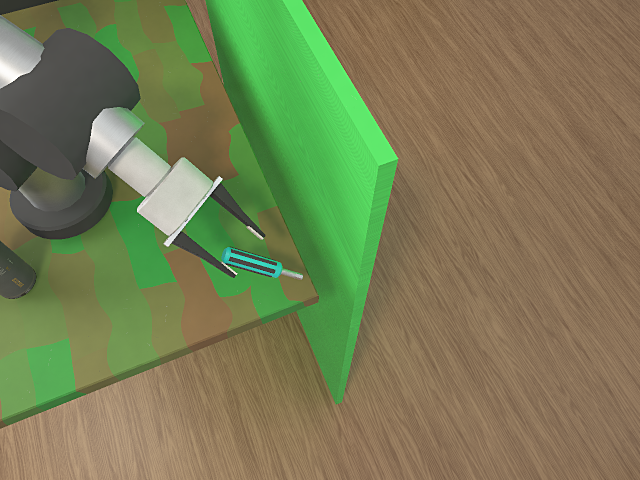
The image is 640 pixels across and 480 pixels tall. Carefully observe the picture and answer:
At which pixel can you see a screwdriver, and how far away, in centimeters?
(256, 263), 63.0 centimeters

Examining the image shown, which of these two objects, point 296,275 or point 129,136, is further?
point 296,275

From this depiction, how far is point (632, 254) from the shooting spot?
1.786 metres

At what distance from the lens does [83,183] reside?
29.72 inches

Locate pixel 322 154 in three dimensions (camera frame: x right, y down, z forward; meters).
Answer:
(0.003, -0.108, 0.646)

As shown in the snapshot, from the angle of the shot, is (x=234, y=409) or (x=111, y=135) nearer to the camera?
(x=111, y=135)

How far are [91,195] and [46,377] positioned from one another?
10.21 inches

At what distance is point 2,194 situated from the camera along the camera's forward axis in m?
0.794

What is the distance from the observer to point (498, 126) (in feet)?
6.715

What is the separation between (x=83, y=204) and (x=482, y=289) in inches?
52.68

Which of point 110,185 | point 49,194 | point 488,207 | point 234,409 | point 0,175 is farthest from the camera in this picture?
point 488,207

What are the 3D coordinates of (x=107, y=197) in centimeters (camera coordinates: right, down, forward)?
(-31.8, -6.4, 77.0)

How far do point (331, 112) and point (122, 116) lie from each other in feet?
0.723

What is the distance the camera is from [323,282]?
3.213 feet

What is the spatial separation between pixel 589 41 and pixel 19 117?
8.021 feet

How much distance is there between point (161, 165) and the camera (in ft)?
1.874

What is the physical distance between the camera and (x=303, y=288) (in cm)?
72.4

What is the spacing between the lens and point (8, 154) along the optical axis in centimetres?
59.4
